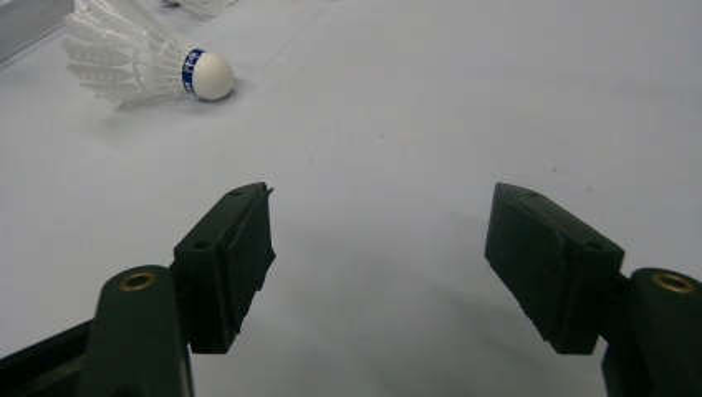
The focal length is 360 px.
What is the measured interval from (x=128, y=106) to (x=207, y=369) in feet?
0.605

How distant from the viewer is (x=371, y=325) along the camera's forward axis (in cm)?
11.4

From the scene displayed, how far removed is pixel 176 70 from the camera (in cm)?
19.7

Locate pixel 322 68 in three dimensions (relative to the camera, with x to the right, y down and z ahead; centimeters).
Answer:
(-1.7, -7.8, 21.6)

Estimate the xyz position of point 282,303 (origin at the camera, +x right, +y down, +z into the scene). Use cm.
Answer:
(-2.3, 3.6, 12.4)

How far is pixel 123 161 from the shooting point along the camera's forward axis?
19.0cm

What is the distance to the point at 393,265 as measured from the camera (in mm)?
126

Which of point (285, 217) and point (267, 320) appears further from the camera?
point (285, 217)

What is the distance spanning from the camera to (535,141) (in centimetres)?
15.3

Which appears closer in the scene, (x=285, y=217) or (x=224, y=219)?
(x=224, y=219)

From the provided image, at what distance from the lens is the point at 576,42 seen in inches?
7.64

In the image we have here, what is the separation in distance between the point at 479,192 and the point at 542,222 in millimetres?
66

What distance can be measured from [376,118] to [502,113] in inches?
2.32

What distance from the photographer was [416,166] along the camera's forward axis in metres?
0.154

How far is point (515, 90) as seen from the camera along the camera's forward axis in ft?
0.578

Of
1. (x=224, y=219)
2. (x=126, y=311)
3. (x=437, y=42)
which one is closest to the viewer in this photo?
(x=126, y=311)

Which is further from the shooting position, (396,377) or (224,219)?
(396,377)

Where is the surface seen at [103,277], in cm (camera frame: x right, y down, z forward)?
(-9.9, 3.2, 14.4)

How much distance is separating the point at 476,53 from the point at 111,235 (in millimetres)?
206

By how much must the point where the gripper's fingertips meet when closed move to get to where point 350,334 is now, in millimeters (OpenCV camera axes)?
(-9, 37, 1)

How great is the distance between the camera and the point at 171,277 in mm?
63

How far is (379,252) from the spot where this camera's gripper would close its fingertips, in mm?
23

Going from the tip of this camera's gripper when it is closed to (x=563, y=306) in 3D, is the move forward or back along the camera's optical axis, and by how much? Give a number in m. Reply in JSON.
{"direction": "back", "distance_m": 0.042}

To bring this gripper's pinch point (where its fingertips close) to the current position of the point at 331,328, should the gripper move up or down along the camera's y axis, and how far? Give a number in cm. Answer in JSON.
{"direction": "down", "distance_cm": 3.5}

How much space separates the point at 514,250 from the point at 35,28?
454mm

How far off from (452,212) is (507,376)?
5.8cm

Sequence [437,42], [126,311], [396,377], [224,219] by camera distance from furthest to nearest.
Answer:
[437,42], [396,377], [224,219], [126,311]
